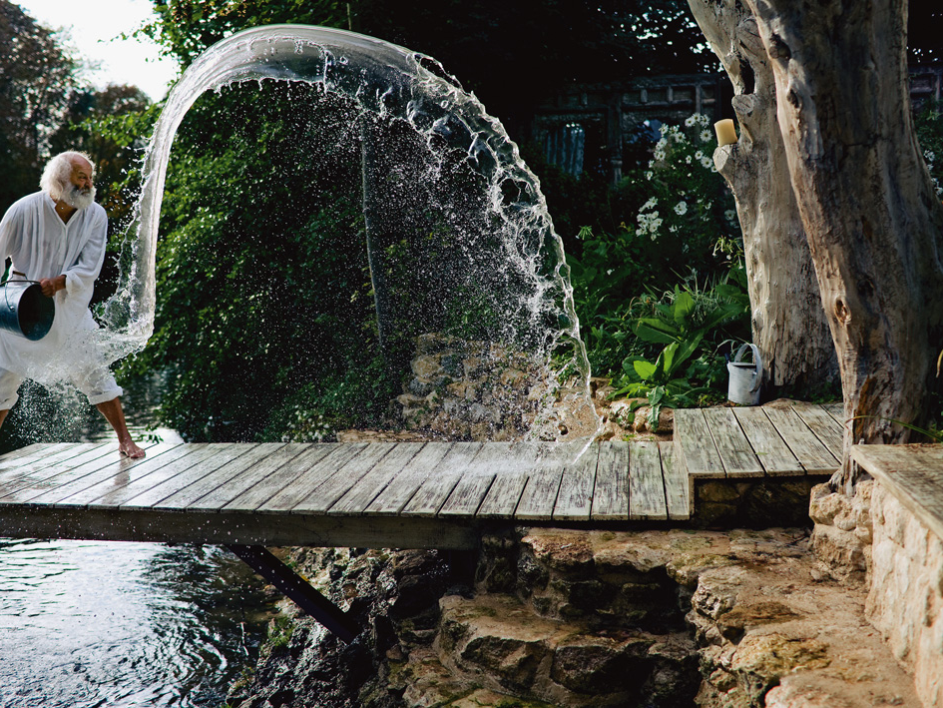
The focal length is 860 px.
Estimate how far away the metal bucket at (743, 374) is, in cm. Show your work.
Edge pixels: (744, 343), (744, 405)
True size ≈ 35.4 cm
Size in pixels = 405 − 343 = 62 px
Distance from the camera = focal length × true size ÷ size in pixels = 860 × 35.4 ÷ 62 = 491.0 cm
